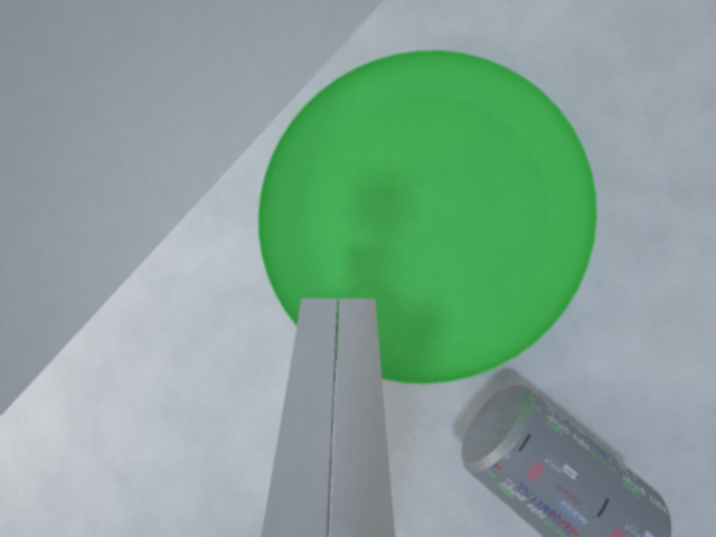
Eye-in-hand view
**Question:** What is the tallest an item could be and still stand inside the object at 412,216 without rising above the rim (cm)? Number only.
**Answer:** 2.1

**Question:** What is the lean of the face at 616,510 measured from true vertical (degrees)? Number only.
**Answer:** 66

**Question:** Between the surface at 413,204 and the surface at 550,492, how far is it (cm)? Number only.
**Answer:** 22.3

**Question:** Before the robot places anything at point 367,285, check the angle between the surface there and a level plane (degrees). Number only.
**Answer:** 0

